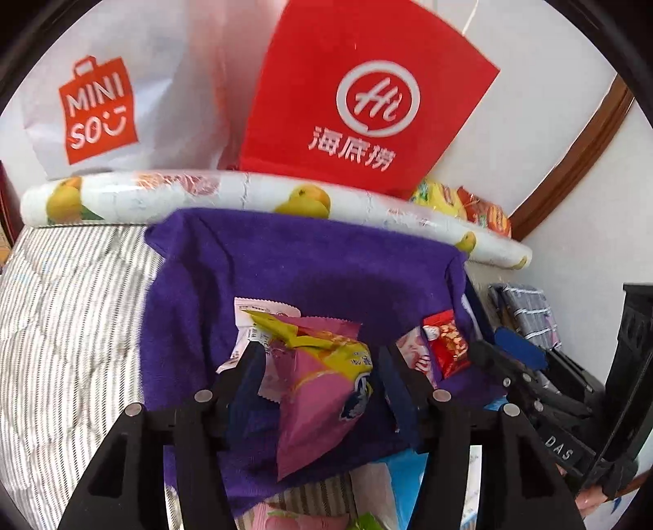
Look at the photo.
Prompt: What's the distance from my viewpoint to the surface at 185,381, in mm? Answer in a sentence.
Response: The camera sees the surface at 185,381 at a depth of 124 mm.

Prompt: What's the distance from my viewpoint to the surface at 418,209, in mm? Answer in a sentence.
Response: The camera sees the surface at 418,209 at a depth of 275 mm.

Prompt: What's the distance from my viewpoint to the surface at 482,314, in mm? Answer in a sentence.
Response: The camera sees the surface at 482,314 at a depth of 268 mm.

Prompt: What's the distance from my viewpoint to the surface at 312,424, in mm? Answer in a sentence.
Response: The camera sees the surface at 312,424 at a depth of 101 mm.

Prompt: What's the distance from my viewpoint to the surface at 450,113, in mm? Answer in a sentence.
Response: The camera sees the surface at 450,113 at a depth of 200 mm.

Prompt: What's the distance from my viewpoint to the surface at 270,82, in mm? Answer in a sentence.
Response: The camera sees the surface at 270,82 at a depth of 164 mm.

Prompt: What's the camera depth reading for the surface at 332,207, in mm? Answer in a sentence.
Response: The surface at 332,207 sits 231 mm from the camera.

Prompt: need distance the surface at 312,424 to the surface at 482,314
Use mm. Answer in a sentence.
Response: Measured point to point, the surface at 312,424 and the surface at 482,314 are 266 mm apart.

